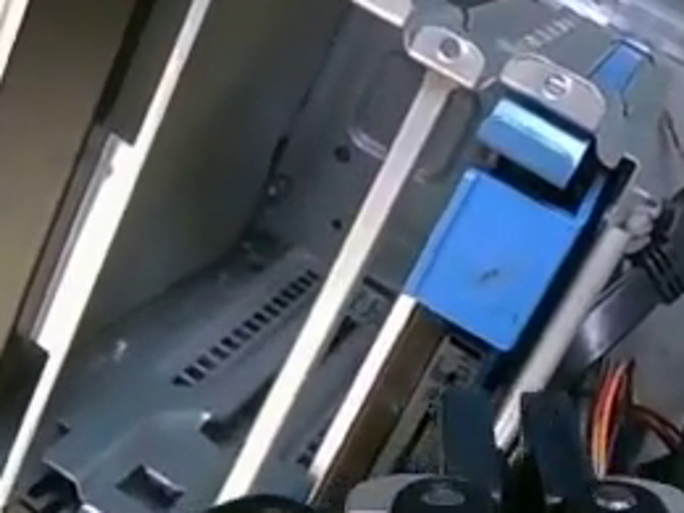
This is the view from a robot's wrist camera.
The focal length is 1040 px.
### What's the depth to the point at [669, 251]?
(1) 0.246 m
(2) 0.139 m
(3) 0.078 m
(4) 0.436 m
1

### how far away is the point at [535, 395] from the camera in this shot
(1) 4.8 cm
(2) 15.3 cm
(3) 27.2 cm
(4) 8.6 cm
2

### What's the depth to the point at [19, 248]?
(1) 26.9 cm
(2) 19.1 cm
2

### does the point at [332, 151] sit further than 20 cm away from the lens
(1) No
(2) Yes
2

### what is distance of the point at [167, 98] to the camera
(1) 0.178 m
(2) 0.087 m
1

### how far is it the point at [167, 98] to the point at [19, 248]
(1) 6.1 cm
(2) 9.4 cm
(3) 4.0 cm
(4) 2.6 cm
3

